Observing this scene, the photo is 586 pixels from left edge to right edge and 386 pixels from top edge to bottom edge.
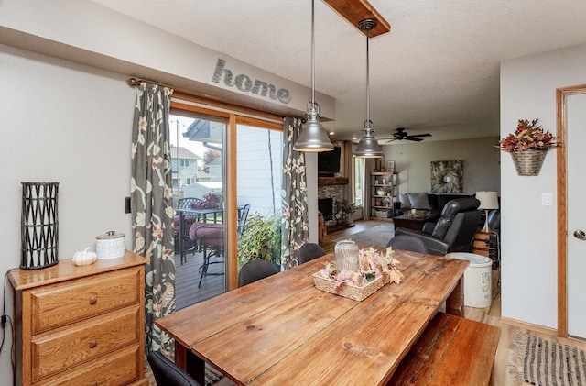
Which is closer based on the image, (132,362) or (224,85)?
(132,362)

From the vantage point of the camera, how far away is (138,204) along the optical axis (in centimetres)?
242

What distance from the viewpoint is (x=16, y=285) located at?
1.58 m

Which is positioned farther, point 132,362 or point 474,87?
point 474,87

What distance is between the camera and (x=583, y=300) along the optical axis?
101 inches

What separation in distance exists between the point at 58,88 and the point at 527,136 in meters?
3.69

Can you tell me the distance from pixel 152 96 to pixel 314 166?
2371mm

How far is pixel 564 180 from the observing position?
2594 mm

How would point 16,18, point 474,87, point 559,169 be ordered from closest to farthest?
point 16,18, point 559,169, point 474,87

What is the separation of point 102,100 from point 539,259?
3.93 metres

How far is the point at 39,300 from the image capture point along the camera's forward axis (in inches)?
64.2

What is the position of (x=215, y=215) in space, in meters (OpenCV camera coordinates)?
(-0.84, 0.25, 3.26)

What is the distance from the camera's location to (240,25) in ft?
7.16

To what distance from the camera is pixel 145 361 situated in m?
2.24

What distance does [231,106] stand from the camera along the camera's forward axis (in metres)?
3.21

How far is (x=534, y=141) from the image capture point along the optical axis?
2.60m

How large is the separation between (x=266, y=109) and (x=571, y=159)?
293cm

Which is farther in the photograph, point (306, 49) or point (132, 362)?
point (306, 49)

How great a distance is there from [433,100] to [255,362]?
14.4 ft

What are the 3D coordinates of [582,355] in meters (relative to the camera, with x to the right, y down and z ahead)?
(2.28, 1.28, 2.37)

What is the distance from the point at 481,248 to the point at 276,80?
3.68 meters

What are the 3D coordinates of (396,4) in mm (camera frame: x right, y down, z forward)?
(655, -1199, 1912)

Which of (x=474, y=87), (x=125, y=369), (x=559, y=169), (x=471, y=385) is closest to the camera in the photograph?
(x=471, y=385)
